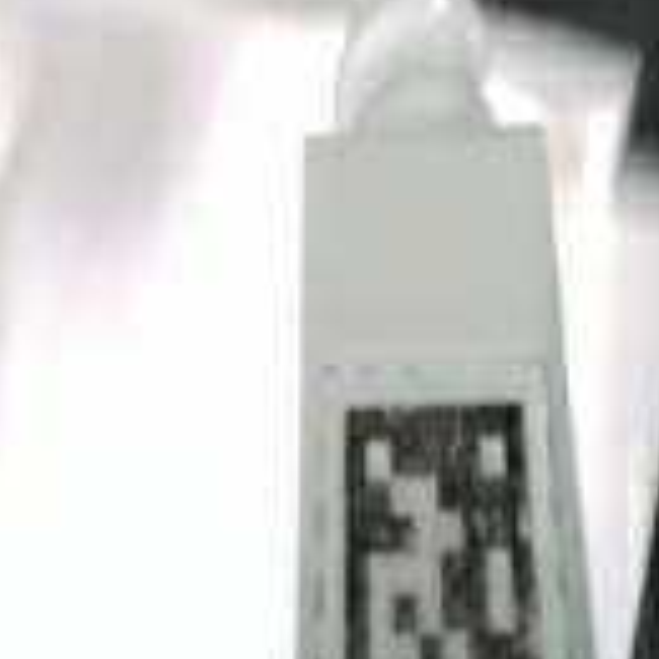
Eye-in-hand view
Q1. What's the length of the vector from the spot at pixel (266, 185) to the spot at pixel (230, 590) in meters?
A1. 0.062 meters.

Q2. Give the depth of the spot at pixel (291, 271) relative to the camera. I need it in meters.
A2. 0.197 meters.

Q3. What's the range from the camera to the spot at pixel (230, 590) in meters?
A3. 0.212 meters.

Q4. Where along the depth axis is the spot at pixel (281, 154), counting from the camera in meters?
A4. 0.192 meters.

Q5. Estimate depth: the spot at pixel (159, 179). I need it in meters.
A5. 0.191 meters.

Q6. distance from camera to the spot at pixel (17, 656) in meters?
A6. 0.211 meters.

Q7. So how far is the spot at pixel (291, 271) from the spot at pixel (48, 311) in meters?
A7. 0.057 meters.

